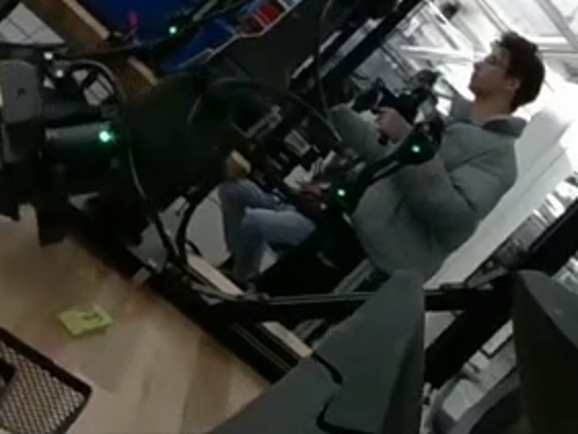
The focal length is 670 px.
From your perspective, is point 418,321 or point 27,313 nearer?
point 418,321

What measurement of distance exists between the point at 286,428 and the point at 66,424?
35.2cm

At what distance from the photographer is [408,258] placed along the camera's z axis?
2.01m

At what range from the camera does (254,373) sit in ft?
2.39

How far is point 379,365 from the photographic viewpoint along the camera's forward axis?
0.235ft

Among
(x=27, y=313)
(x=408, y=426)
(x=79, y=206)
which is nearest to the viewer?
(x=408, y=426)

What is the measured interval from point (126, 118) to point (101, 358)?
0.619ft

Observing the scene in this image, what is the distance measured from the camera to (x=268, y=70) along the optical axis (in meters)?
0.61

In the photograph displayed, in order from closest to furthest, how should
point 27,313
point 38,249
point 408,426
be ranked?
point 408,426 → point 27,313 → point 38,249

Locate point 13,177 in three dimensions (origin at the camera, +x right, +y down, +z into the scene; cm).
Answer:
(-19.4, -2.9, 52.7)

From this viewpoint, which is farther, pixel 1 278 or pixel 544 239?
pixel 544 239

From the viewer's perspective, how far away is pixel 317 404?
2.53 inches

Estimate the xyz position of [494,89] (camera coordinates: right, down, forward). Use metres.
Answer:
(0.655, -0.407, 2.037)

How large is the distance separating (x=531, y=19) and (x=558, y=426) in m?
5.36

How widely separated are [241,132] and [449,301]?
29.7 cm

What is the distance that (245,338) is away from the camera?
73.6 cm

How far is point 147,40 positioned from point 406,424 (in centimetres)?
198.4

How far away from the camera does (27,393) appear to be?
1.269ft

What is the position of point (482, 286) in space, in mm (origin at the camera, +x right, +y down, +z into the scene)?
(217, 79, 726)

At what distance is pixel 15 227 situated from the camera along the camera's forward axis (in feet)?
1.98

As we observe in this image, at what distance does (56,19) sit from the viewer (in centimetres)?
164.7

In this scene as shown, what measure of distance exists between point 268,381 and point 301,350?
0.337 feet
